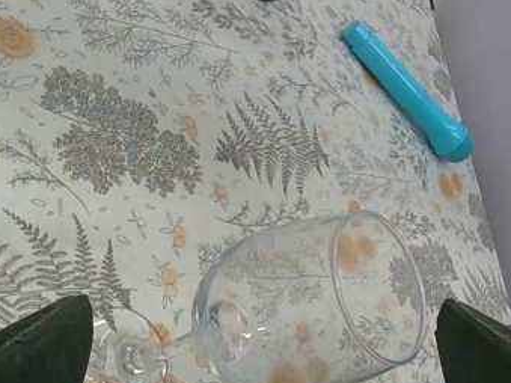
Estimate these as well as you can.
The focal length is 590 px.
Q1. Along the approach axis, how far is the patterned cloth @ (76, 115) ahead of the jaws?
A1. 23.3 centimetres

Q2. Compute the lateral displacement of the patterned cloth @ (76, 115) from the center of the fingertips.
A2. Left: 12.9 centimetres

